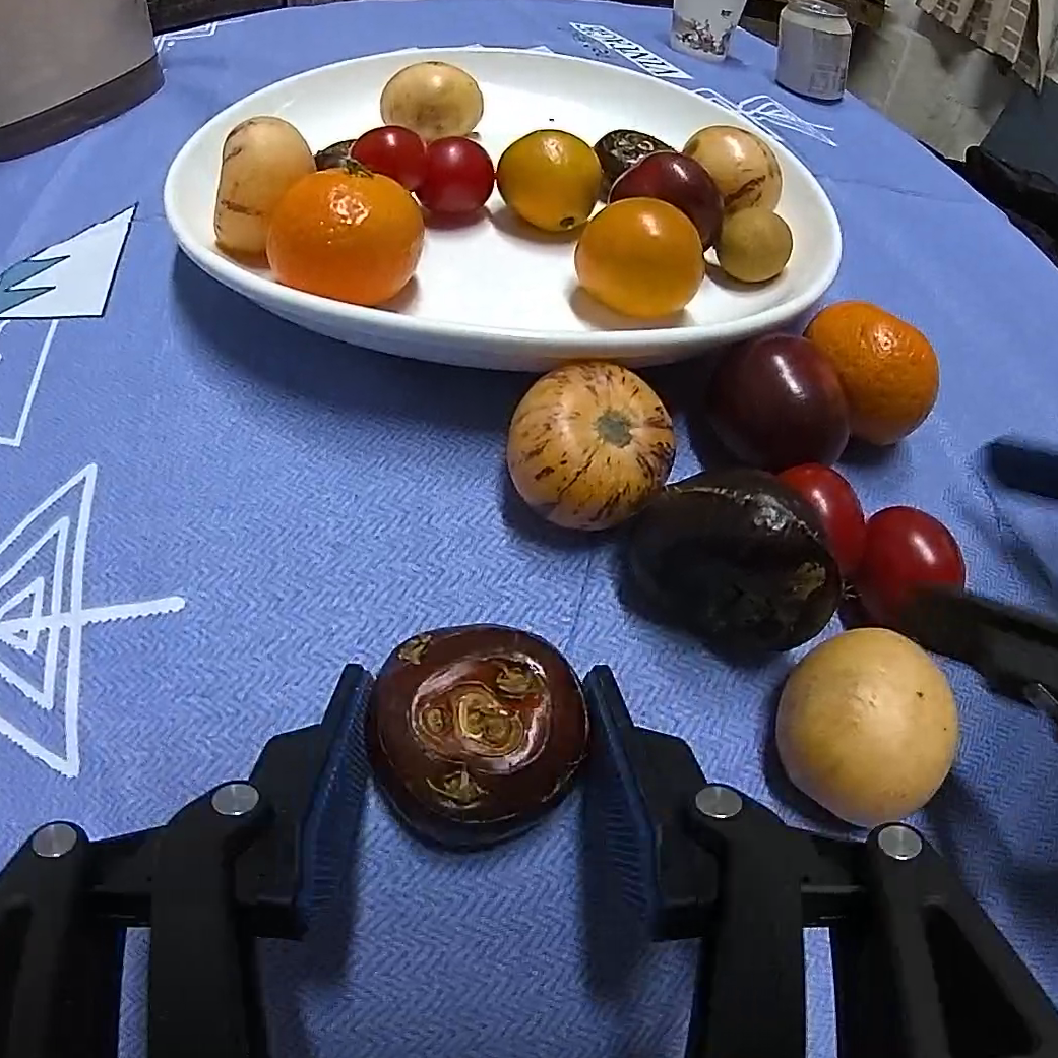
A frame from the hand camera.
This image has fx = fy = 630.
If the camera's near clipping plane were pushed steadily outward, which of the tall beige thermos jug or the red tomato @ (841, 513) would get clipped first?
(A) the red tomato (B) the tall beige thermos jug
(A) the red tomato
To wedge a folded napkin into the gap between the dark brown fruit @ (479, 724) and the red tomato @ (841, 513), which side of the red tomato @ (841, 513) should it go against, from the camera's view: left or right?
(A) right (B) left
(B) left
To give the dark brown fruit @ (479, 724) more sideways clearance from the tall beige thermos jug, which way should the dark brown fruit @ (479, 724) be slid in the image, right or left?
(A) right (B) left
(A) right
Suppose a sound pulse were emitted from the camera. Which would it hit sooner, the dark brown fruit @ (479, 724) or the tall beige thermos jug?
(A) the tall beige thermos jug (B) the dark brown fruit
(B) the dark brown fruit
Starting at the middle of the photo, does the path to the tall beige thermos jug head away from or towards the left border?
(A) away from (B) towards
(B) towards
